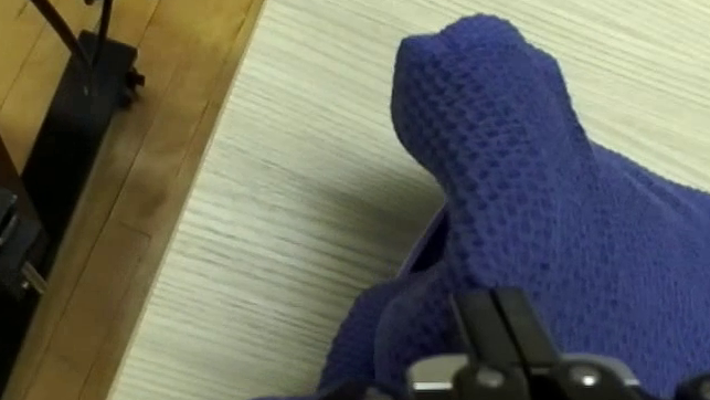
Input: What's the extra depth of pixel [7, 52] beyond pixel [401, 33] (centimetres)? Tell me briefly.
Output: 69.9 cm behind.
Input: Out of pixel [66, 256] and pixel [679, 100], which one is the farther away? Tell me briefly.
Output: The farther one is pixel [66, 256].
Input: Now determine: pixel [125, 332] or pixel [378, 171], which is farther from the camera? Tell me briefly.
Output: Pixel [125, 332] is the more distant one.
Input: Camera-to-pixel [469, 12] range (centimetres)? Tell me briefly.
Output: Looks like 36.6 cm.
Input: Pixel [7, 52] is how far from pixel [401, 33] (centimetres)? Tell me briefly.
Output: Roughly 84.9 cm.
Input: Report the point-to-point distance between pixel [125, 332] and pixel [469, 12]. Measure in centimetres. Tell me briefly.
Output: Looks like 74.4 cm.
